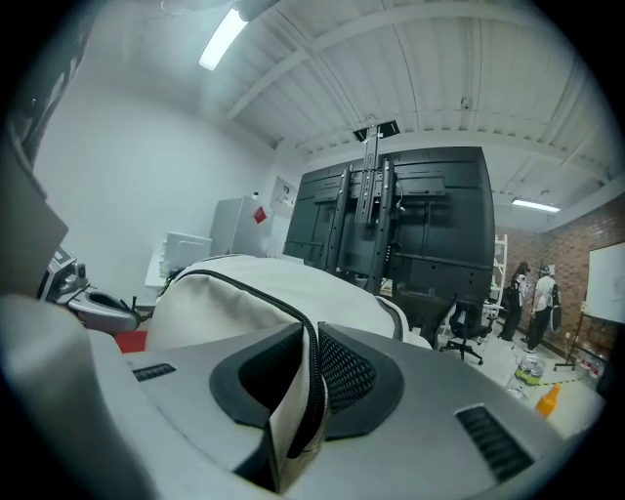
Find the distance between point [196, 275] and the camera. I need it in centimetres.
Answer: I'd say 15.2 cm.
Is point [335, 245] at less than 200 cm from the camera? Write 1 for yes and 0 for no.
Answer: 1
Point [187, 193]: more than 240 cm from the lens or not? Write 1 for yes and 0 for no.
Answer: 0
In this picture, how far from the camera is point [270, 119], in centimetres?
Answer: 183.3 cm or so.
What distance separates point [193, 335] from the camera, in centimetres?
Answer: Looks like 12.2 cm.
